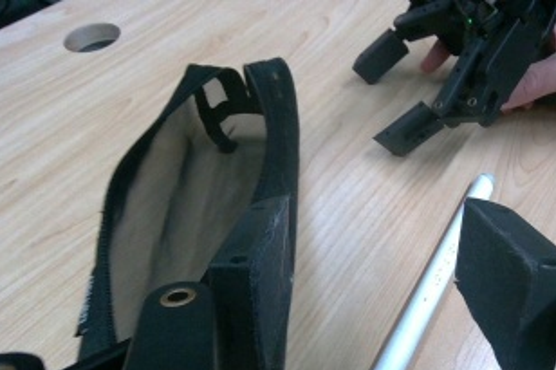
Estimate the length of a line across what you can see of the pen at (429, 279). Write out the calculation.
Physical span ≈ 1.5 cm
Opposite edges: (420, 275), (446, 288)
Span in pixels = √((446 - 420)² + (288 - 275)²) = 29 px
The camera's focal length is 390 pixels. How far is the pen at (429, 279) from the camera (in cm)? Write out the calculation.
Depth = focal length × physical span / span in pixels = 390 × 1.5 / 29 = 20.2 cm
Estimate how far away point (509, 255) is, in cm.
8.0
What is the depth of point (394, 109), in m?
0.296
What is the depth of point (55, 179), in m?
0.259
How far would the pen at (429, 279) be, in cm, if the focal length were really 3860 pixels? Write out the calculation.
Depth = focal length × physical span / span in pixels = 3860 × 1.5 / 29 = 199.7 cm
